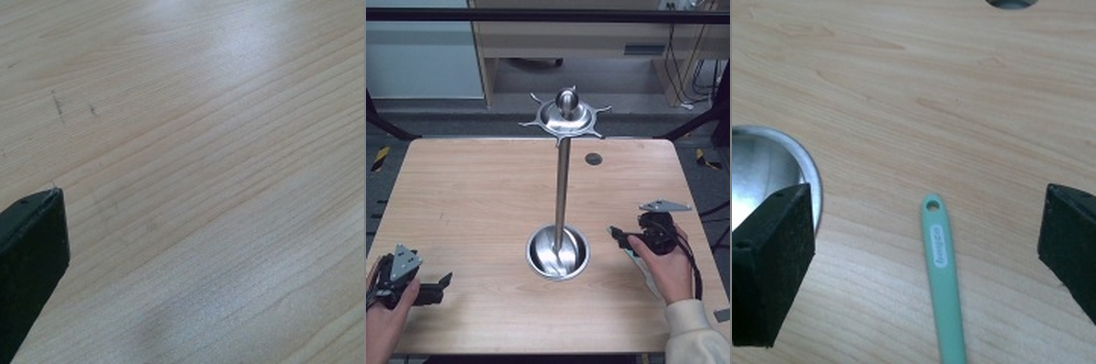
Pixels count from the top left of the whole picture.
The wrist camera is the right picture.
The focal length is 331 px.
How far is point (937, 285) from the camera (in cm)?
16.3
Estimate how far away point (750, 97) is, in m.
0.265
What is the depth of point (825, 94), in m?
0.257
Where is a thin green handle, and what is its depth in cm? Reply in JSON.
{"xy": [943, 280], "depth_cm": 16.4}
